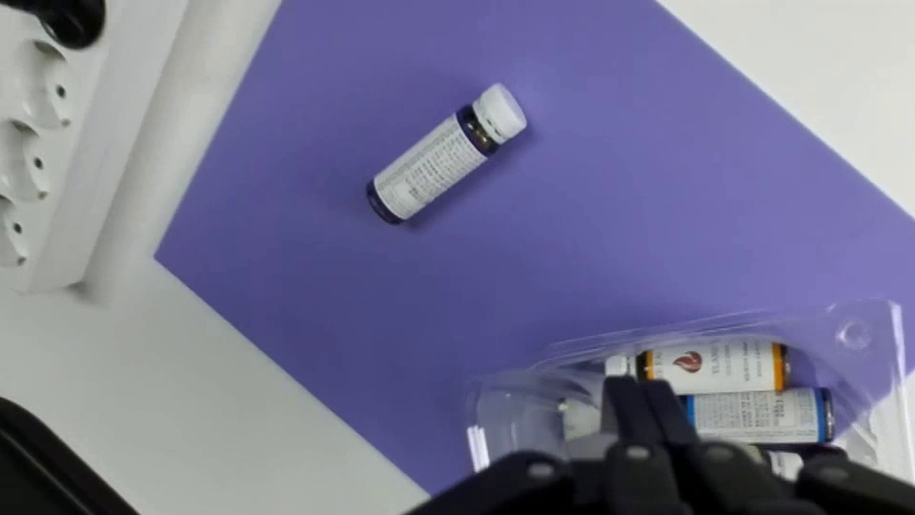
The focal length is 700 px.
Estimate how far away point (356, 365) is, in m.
0.382
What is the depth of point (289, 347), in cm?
39.0
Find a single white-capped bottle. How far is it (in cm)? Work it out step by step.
Position in the image: (436, 166)
Endpoints: (375, 210), (516, 101)
Size in the image = sqrt((516 - 375)**2 + (210 - 101)**2) = 178 px
Real size ~ 8.1 cm
Distance = focal length * real size / size in the image = 700 * 8.1 / 178 = 31.9 cm
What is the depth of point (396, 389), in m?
0.380
